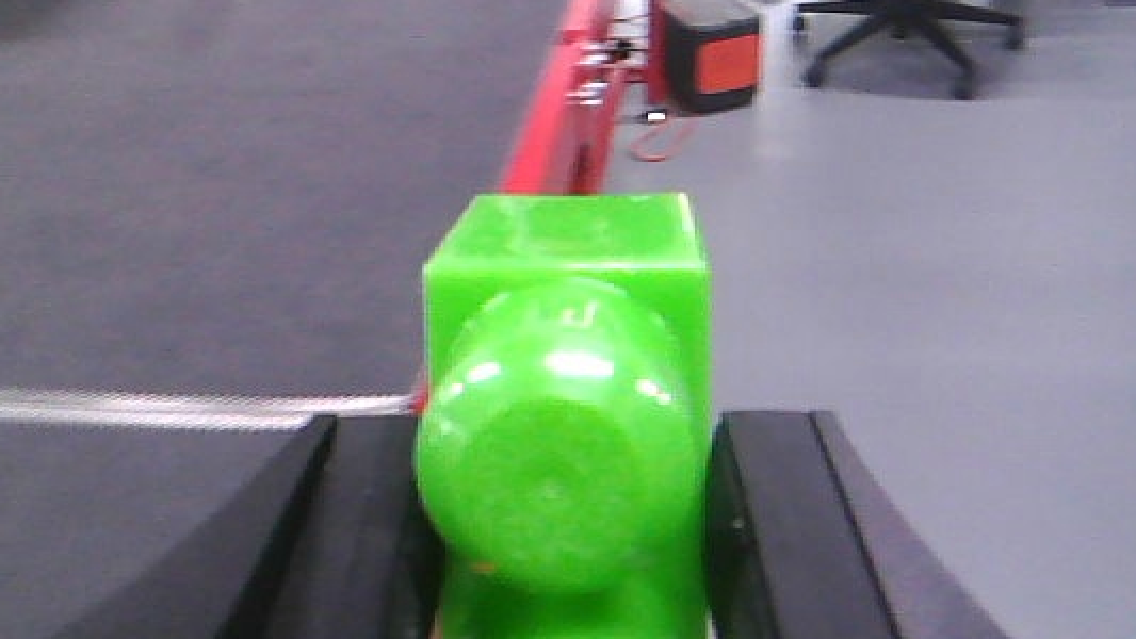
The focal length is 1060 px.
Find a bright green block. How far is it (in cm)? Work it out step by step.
Pixel: (563, 437)
Opposite edges: (418, 468), (704, 468)
Apparent size = 704 - 418 = 286 px
Real size ≈ 2.8 cm
Distance = focal length · real size / apparent size = 1060 · 2.8 / 286 = 10.4 cm
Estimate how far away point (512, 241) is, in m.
0.138
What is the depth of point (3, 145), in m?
1.087
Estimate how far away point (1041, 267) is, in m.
2.085
